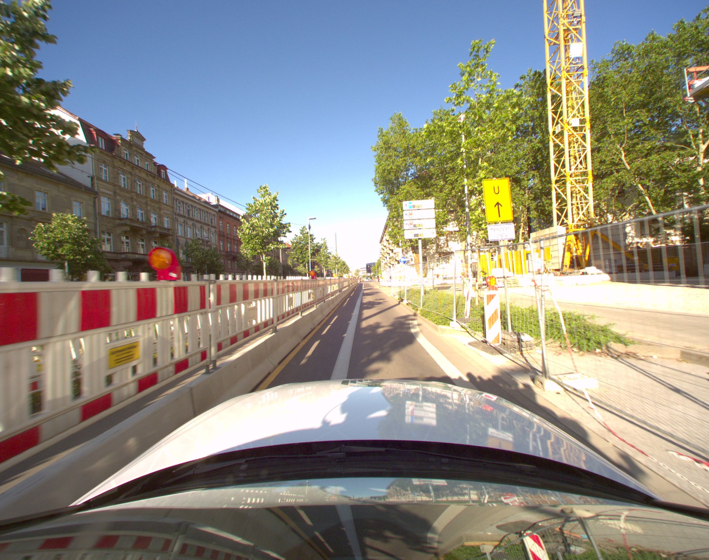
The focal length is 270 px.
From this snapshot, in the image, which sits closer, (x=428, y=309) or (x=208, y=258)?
(x=428, y=309)

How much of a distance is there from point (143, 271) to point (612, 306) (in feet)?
152

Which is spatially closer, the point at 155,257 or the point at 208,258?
the point at 208,258

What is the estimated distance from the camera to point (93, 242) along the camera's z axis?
44.0ft

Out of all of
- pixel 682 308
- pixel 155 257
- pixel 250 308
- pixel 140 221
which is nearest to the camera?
pixel 250 308

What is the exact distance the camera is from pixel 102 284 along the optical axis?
2964cm

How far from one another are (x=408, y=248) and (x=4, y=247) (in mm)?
41446

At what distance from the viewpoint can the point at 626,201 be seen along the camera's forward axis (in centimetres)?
4006

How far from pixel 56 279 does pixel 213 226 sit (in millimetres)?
28256

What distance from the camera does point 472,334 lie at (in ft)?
22.0

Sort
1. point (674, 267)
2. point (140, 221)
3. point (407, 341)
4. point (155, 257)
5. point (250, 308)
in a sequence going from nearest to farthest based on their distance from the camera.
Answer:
point (250, 308) < point (407, 341) < point (674, 267) < point (155, 257) < point (140, 221)

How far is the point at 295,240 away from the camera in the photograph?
2275 cm

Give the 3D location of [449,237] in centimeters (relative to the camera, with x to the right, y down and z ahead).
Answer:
(1382, -626, 4080)

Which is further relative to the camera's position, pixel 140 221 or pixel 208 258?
pixel 140 221

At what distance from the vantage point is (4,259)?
21546 mm

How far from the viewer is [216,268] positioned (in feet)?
139

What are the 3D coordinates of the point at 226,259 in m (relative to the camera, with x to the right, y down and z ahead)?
(-28.18, -4.07, 56.29)

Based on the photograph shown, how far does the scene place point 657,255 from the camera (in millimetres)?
21860

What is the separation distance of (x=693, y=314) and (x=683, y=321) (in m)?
1.78

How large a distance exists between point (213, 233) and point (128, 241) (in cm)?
1903

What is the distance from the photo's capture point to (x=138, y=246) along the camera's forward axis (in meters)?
38.3

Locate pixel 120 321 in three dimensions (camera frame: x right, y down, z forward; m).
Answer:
(-1.75, 0.31, 1.94)

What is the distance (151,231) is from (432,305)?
40.8 m
